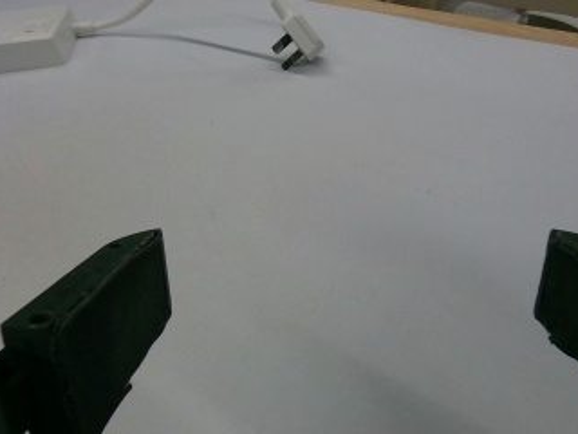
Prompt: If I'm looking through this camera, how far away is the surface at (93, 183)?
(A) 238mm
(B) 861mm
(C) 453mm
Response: A

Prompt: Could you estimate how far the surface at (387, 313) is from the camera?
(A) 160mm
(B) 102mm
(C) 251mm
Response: A

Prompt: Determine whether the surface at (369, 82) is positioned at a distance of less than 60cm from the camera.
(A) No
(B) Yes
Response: B

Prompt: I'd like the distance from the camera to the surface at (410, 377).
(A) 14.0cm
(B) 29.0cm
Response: A

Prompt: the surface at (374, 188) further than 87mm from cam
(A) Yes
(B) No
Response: A

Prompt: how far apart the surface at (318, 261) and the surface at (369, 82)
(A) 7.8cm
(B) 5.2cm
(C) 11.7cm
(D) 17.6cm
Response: D

